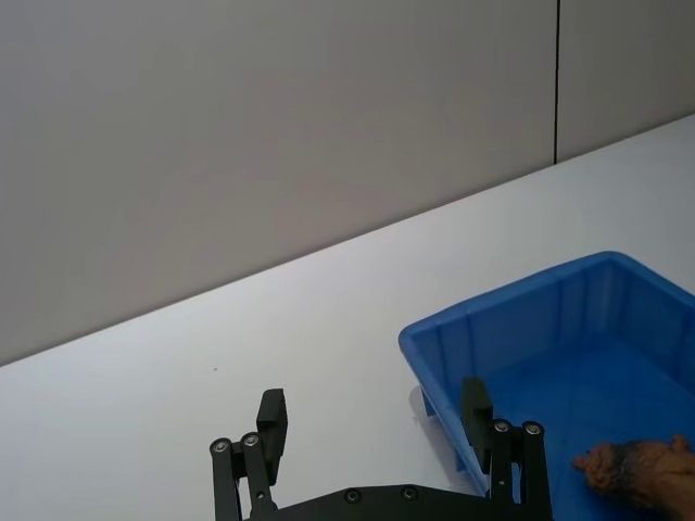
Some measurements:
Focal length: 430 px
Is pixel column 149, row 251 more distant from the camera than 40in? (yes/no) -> no
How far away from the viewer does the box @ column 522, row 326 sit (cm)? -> 29.7cm
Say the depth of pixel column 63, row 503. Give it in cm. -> 30.2cm
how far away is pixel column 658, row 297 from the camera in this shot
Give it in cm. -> 27.3cm
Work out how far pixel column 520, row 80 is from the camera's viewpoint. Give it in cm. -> 51.4cm
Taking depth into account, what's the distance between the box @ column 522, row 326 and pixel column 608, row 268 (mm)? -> 73mm
